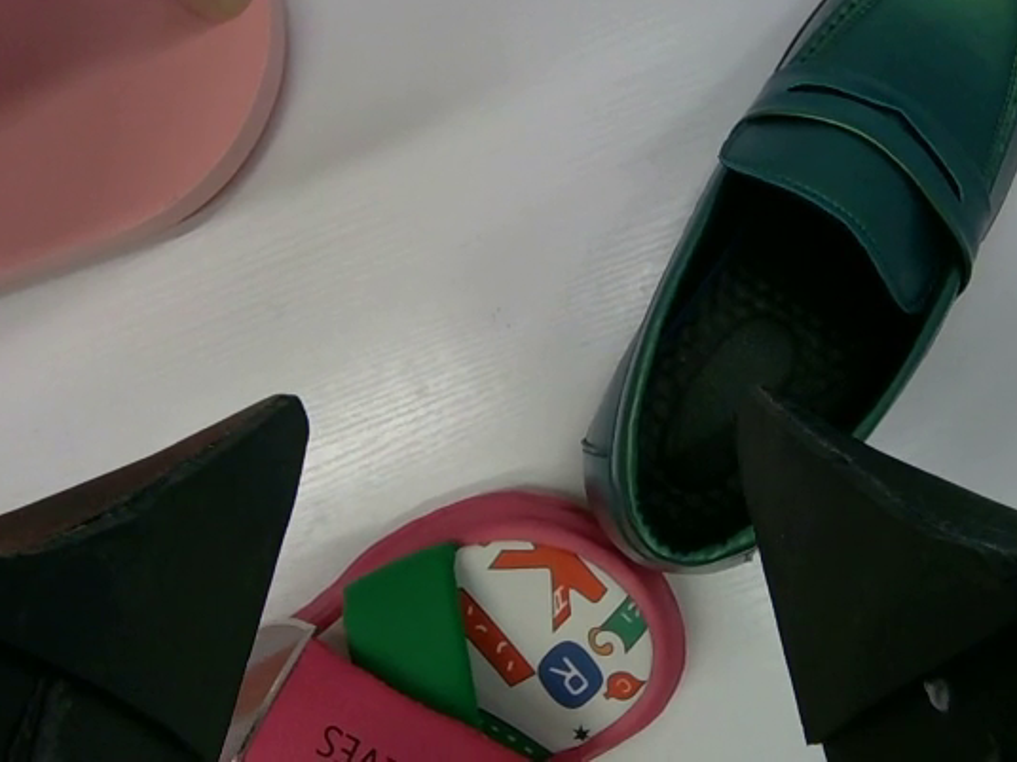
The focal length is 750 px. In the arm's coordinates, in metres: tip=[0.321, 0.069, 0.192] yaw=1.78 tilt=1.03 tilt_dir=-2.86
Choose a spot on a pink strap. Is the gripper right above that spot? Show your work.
Pink strap: at (336, 713)
Going straight down, the gripper lands at: (587, 419)
Gap right in the picture ≈ -0.078 m
Gap up in the picture ≈ -0.095 m
Picture right, in the arm's axes = (cos(yaw), sin(yaw)) = (cos(1.78), sin(1.78)) = (-0.208, 0.978)
Picture up, in the arm's axes = (-sin(yaw), cos(yaw)) = (-0.978, -0.208)
Move = gap right × picture right + gap up × picture up = -0.078 × (-0.208, 0.978) + (-0.095) × (-0.978, -0.208) = (0.109, -0.057) m
Target = tip + move = (0.321, 0.069) + (0.109, -0.057) = (0.430, 0.012) m
Length of the move = √(0.109² + (-0.057)²) = 0.123 m
Lined up (within 0.02 m)? 0.123 ≥ 0.02, so no
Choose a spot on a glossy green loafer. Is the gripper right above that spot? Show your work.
Glossy green loafer: at (816, 273)
Going straight down, the gripper lands at: (587, 419)
Gap right in the picture ≈ 0.087 m
Gap up in the picture ≈ 0.050 m
Picture right, in the arm's axes = (cos(yaw), sin(yaw)) = (cos(1.78), sin(1.78)) = (-0.208, 0.978)
Picture up, in the arm's axes = (-sin(yaw), cos(yaw)) = (-0.978, -0.208)
Move = gap right × picture right + gap up × picture up = 0.087 × (-0.208, 0.978) + 0.050 × (-0.978, -0.208) = (-0.067, 0.075) m
Target = tip + move = (0.321, 0.069) + (-0.067, 0.075) = (0.254, 0.144) m
Length of the move = √((-0.067)² + 0.075²) = 0.101 m
Lined up (within 0.02 m)? 0.101 ≥ 0.02, so no
